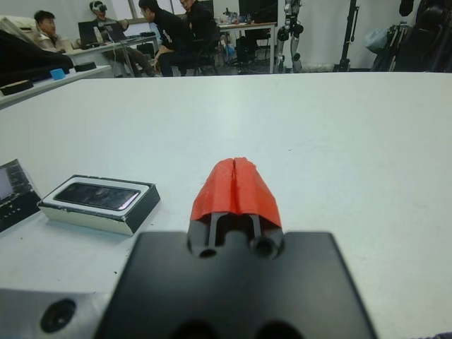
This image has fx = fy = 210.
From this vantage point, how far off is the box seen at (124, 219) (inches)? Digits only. 6.8
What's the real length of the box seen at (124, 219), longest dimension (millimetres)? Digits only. 107
